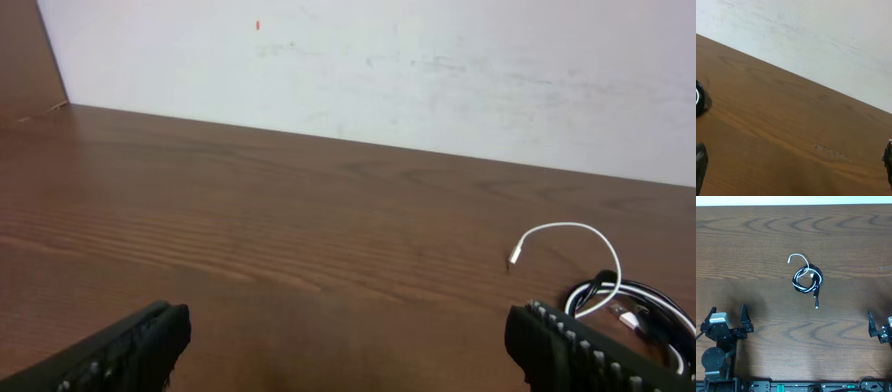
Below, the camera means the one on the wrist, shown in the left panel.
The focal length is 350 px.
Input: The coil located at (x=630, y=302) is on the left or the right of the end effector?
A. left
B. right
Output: B
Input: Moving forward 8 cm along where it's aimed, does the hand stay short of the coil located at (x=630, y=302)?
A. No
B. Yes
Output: B
